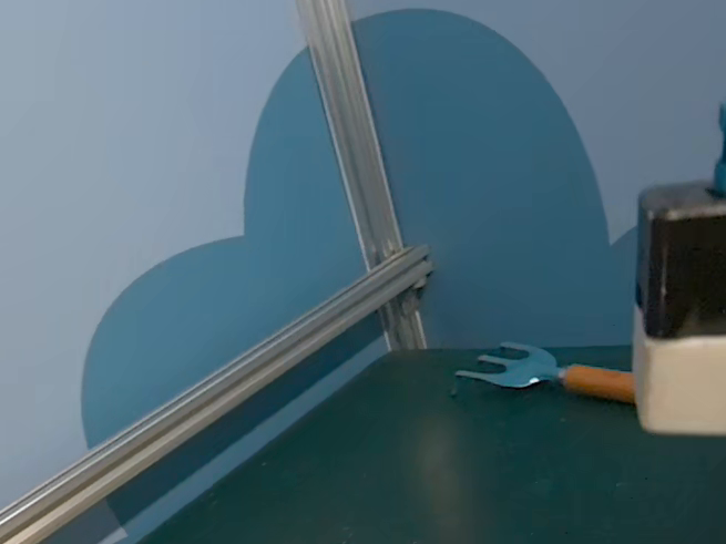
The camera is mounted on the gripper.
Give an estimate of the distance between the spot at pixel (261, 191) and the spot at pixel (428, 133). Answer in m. 0.174
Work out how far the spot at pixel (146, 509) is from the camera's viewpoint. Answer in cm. 60.2
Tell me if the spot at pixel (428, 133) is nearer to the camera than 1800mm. yes
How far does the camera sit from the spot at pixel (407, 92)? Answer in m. 0.782
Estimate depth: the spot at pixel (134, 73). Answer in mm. 643
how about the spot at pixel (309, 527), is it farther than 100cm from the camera no
